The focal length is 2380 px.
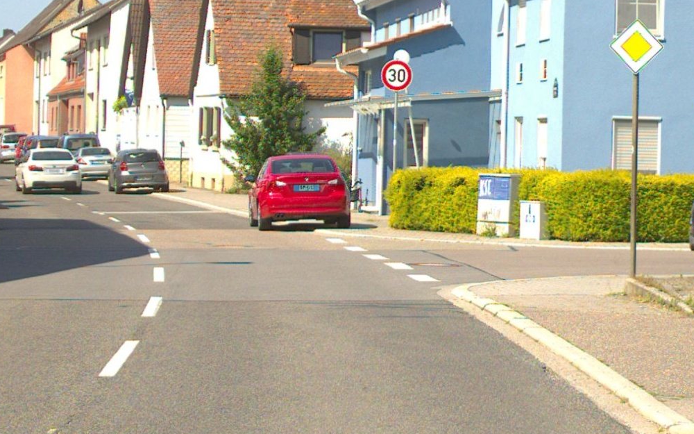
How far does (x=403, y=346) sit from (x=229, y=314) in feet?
13.7

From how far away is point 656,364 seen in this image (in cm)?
1615

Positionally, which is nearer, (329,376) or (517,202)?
(329,376)

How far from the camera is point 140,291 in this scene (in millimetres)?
25321

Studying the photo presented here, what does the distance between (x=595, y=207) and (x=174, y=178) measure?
3703 cm

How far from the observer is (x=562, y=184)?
135 feet

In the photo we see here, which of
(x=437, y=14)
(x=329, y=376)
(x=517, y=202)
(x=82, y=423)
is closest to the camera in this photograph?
(x=82, y=423)

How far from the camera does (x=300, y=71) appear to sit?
2985 inches

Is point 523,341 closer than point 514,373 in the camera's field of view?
No

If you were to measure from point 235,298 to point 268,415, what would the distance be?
35.8ft

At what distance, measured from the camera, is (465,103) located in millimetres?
55514

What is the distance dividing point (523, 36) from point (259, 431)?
138ft

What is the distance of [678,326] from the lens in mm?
19574

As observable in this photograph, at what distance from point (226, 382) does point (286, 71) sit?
201 ft

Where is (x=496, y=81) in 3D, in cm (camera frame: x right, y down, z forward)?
(349, -315, 5555)

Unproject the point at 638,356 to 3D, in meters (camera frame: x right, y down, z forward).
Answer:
(2.06, 0.98, 16.78)

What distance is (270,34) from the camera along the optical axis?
7821 cm

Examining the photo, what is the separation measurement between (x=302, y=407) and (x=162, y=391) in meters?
1.40

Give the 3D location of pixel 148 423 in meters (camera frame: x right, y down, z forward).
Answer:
(-1.09, 1.12, 13.12)

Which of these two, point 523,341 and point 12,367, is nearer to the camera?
point 12,367

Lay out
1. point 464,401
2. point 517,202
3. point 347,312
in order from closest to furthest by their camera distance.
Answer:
point 464,401
point 347,312
point 517,202

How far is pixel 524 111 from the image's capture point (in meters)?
50.7

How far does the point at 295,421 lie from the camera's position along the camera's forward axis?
1316 cm
